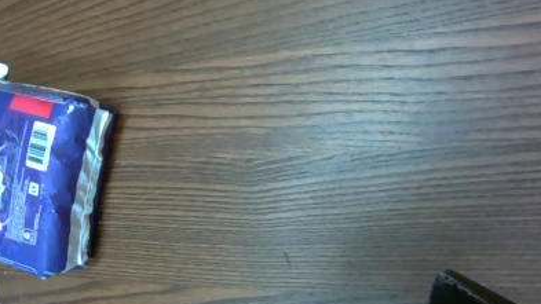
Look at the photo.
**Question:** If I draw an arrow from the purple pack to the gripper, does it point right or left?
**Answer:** right

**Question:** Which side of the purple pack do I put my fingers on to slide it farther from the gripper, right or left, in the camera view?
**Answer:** right

